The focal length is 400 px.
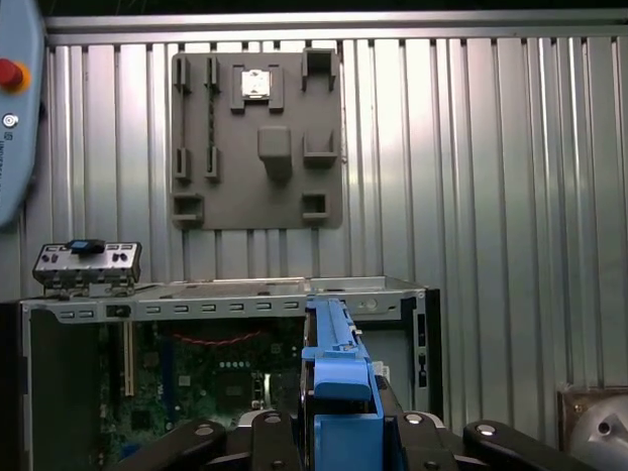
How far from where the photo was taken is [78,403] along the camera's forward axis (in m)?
0.41

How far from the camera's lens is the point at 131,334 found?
18.01 inches

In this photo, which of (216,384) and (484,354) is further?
(484,354)

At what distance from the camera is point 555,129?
0.52 m

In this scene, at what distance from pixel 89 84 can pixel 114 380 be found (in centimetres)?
36.4

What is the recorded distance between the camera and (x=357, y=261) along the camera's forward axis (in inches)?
19.65

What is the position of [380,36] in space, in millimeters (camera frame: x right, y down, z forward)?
(85, -255, 510)

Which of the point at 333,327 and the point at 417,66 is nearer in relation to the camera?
the point at 333,327

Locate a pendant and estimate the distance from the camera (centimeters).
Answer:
[10,103], 45.3 centimeters

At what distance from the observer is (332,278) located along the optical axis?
487 millimetres

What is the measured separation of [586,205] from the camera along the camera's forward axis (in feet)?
1.69

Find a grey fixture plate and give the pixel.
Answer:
[257,142]

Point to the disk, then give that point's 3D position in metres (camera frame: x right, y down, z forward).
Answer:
[333, 374], at (0.006, 0.044, 0.125)

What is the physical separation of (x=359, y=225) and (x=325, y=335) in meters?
0.34

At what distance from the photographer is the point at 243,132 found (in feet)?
1.60

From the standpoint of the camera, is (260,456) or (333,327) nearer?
(260,456)

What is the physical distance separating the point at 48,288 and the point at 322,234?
0.29 metres

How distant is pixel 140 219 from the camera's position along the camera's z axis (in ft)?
1.61

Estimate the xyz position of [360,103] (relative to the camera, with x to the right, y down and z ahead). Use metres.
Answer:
(0.060, -0.168, 0.508)

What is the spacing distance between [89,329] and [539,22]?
671 mm
